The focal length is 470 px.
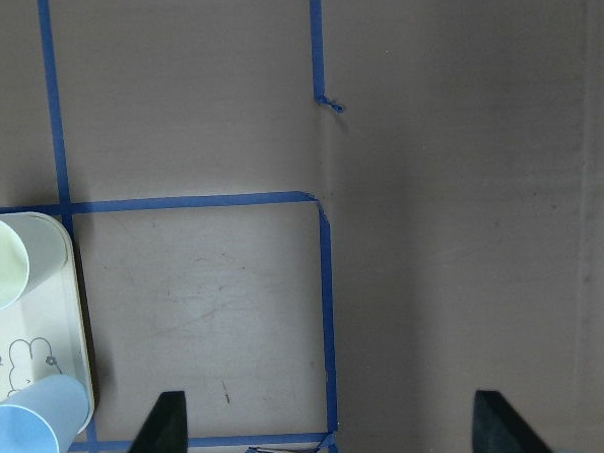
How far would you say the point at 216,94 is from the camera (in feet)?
1.394

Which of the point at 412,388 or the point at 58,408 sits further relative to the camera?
the point at 412,388

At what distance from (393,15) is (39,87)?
32.4 centimetres

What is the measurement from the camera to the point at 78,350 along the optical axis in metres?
0.455

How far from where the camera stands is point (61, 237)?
428 mm

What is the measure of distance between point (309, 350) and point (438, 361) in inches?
4.92

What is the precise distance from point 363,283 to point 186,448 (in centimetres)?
31.5

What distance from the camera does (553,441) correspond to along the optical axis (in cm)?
46.4

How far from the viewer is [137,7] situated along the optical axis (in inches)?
16.36

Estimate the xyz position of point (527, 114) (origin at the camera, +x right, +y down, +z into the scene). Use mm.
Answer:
(203, -101, 426)

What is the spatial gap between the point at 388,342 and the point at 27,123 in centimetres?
39.3

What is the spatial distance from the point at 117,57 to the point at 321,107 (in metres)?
0.188

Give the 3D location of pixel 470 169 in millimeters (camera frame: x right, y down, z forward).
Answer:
(154, -52, 432)

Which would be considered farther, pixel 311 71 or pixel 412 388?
pixel 412 388

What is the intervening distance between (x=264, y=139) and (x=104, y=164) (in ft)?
0.492

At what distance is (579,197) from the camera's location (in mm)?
435

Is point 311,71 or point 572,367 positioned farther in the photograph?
point 572,367

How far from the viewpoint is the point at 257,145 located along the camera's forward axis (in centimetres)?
43.0

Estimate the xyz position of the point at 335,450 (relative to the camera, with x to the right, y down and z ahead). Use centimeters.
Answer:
(3.3, 22.3, 46.6)

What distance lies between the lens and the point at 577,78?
42.2 centimetres

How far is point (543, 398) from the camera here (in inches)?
18.08
